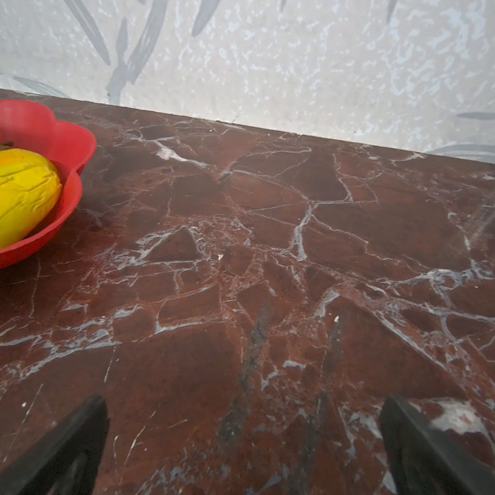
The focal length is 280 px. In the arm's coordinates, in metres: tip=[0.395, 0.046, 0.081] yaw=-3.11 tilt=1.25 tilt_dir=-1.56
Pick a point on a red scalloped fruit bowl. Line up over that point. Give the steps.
Red scalloped fruit bowl: pixel (71, 141)
Where the gripper would land: (227, 458)
Gap right in the image ≈ -0.150 m
Gap up in the image ≈ 0.216 m
Image right, in the arm's axes = (cos(yaw), sin(yaw)) = (cos(-3.11), sin(-3.11)) = (-1.000, -0.032)
Image up, in the arm's axes = (-sin(yaw), cos(yaw)) = (0.032, -1.000)
Move = gap right * image right + gap up * image up = -0.150 * (-1.000, -0.032) + 0.216 * (0.032, -1.000) = (0.157, -0.211) m
Goal = tip + move = (0.395, 0.046) + (0.157, -0.211) = (0.552, -0.165) m
Length of the move = sqrt(0.157^2 + (-0.211)^2) = 0.263 m
Lined up to begin with (within 0.02 m)? 0.263 >= 0.02, so no
